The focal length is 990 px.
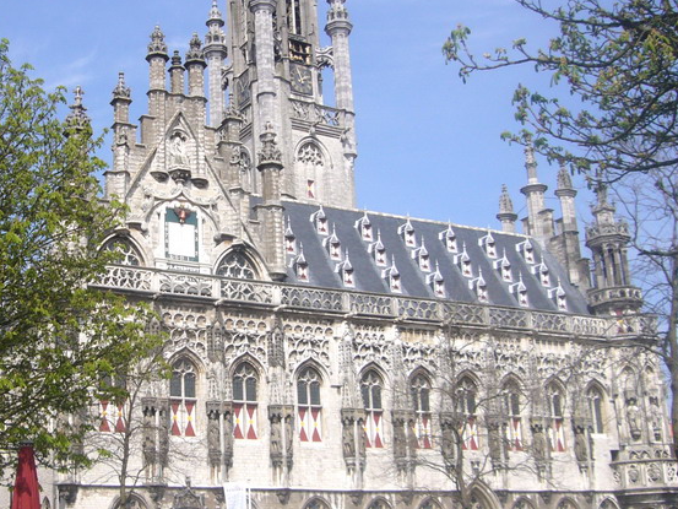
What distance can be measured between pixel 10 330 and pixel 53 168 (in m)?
3.06

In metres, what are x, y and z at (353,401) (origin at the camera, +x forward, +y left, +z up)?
(35.45, -0.51, -5.26)

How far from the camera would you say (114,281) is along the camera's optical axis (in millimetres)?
30931

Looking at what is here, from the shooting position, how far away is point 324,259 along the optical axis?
131 ft

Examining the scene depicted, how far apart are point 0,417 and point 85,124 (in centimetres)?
589

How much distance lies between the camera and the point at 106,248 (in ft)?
70.1

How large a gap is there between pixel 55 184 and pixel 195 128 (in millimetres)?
18302

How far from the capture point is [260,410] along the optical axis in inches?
1322

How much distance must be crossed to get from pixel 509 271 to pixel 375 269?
7.88m

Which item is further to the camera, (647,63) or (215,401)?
(215,401)

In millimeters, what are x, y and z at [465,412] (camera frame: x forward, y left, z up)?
(37684, -4687, -5940)

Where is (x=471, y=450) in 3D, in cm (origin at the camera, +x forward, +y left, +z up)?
(3828, -500, -748)

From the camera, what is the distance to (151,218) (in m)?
33.4

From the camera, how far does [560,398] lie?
41685 mm

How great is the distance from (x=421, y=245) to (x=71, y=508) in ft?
68.6

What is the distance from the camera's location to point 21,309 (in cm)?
1634

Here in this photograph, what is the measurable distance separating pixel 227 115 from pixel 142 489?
49.0 ft

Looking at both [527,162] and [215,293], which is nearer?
[215,293]

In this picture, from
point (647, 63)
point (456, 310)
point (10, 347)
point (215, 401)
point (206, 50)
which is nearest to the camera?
point (647, 63)

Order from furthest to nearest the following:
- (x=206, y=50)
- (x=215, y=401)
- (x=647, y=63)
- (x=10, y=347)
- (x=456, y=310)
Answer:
(x=206, y=50) > (x=456, y=310) > (x=215, y=401) > (x=10, y=347) > (x=647, y=63)

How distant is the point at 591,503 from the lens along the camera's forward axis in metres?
40.7

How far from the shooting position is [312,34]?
61.7m

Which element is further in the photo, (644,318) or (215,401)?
(215,401)
